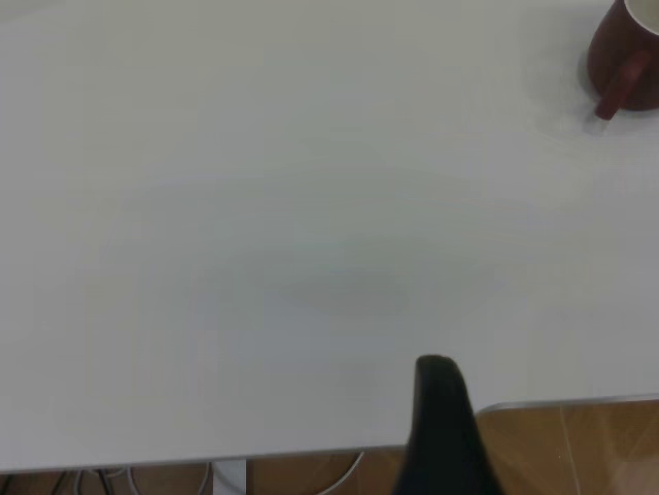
Q: Along the viewing direction, how far away is point <349, 403>? Round it. Don't use digits.
A: forty-six centimetres
Q: What's the distance from my viewpoint to point <57, 110>? Round it. Don't use digits.
A: fifty-seven centimetres
Q: distance from camera to point <115, 248>? Round it. Don't use digits.
A: fifty-one centimetres
Q: Which object, point <28, 90> or point <483, 305>, has more distance to the camera?
A: point <28, 90>
Q: How far away from the viewer does point <261, 132> sit? Round it. Don't use digits.
A: fifty-six centimetres
Q: Camera-to-point <70, 202> range? Round it. Don't use digits.
A: fifty-three centimetres
Q: What is the true 3D distance from point <349, 403> to point <261, 132>? Round it. Don't use digits.
A: twenty-five centimetres
